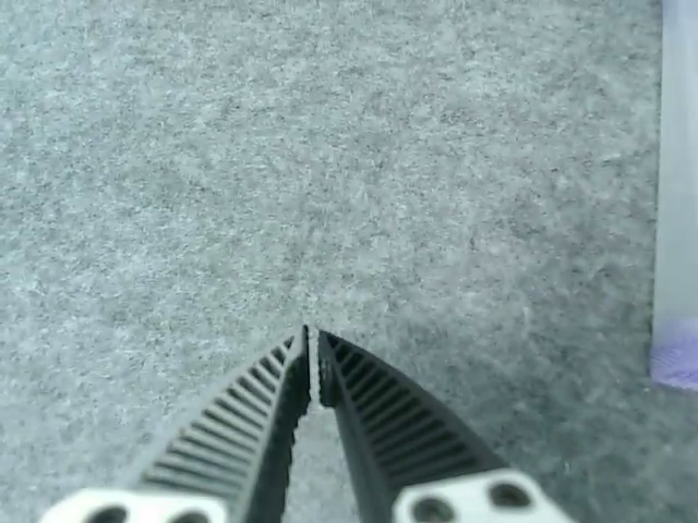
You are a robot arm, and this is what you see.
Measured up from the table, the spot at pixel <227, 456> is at 92 mm.
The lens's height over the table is 178 mm.
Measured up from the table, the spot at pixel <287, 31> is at 0 mm.
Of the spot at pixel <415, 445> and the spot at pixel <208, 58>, the spot at pixel <415, 445> is higher.
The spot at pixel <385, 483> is 94 mm above the table.
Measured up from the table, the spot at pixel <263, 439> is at 90 mm.
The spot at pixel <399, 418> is 80 mm above the table.
